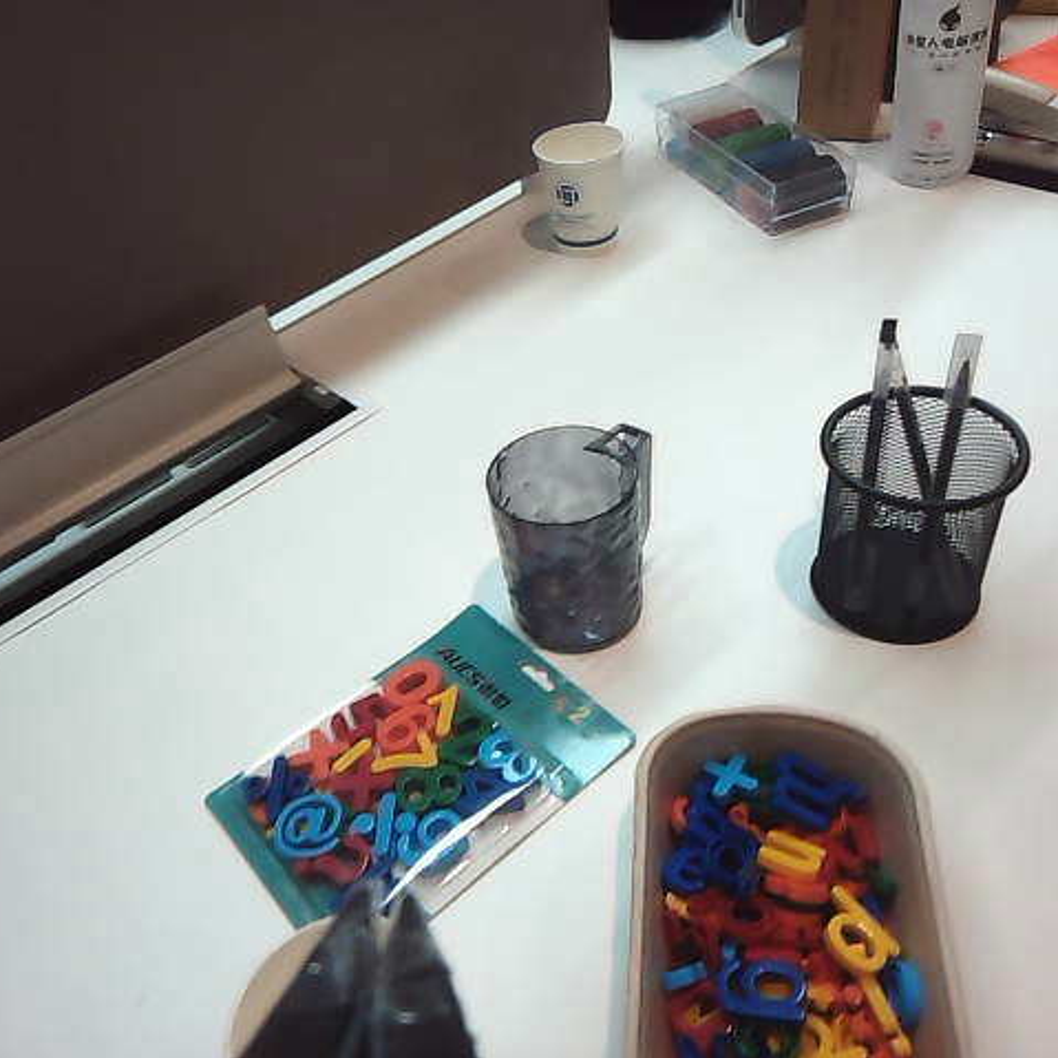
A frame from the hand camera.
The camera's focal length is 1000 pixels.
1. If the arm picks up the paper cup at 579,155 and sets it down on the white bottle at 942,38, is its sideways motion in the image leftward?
no
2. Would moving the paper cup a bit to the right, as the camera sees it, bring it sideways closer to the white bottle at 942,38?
yes
